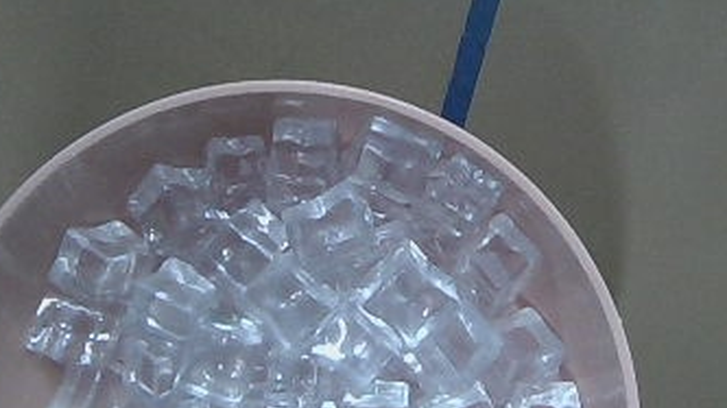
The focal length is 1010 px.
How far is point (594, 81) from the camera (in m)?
0.375
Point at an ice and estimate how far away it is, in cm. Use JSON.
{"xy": [103, 256], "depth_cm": 32.8}
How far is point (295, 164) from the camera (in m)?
0.330
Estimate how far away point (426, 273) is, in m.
0.320
